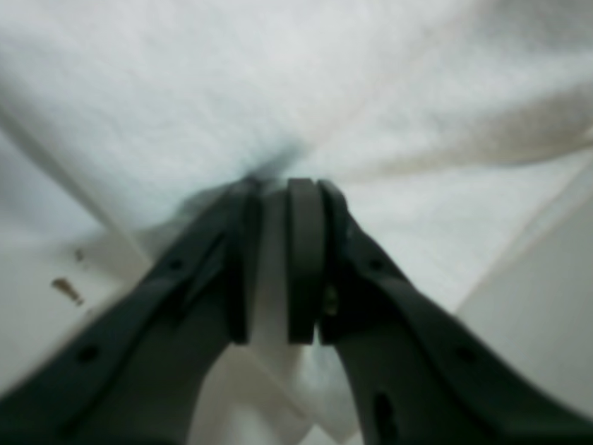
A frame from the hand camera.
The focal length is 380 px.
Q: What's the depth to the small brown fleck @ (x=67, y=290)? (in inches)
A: 4.5 in
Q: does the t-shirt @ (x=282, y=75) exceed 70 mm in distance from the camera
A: yes
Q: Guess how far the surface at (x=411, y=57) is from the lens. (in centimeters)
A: 13.3 cm
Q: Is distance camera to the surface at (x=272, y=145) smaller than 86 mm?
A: no
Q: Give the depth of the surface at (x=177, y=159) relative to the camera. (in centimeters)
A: 10.7 cm
